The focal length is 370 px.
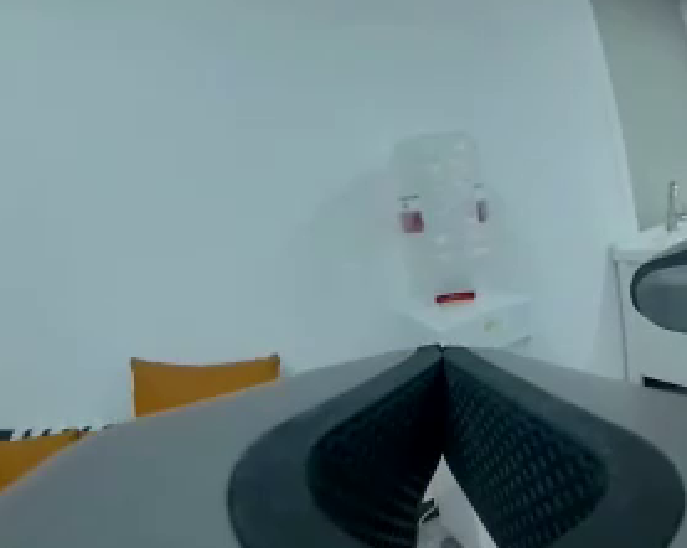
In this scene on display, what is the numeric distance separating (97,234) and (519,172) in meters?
1.52

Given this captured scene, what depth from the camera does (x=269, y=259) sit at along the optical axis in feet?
3.98

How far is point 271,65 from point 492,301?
104.3cm

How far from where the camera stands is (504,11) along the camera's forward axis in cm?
126.6

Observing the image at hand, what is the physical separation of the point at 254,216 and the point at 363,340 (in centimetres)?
54.2

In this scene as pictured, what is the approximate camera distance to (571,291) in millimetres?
1483

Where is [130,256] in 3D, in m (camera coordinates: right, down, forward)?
(-0.649, -0.027, 1.126)

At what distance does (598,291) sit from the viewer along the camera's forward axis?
152.3 cm

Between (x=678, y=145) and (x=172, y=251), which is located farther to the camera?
(x=678, y=145)

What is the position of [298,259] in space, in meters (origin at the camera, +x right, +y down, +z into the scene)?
(-0.144, -0.046, 1.232)

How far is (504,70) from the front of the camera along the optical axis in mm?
1301

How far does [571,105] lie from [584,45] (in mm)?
395

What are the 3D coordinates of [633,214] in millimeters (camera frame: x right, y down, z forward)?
(1483, -234, 1542)

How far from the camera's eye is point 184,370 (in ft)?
3.70

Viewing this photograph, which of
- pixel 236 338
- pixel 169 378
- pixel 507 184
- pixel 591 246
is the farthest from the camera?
pixel 591 246

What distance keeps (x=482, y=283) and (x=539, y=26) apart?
4.283 feet

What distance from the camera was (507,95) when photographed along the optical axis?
1.31 metres

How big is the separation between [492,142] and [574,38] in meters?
0.84

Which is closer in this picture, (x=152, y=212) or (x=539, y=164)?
(x=152, y=212)

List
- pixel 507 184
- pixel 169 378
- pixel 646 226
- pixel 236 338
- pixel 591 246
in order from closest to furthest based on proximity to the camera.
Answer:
pixel 169 378 < pixel 236 338 < pixel 507 184 < pixel 591 246 < pixel 646 226

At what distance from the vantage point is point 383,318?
1310mm

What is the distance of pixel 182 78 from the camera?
3.548 feet

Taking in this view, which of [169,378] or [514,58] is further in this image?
[514,58]
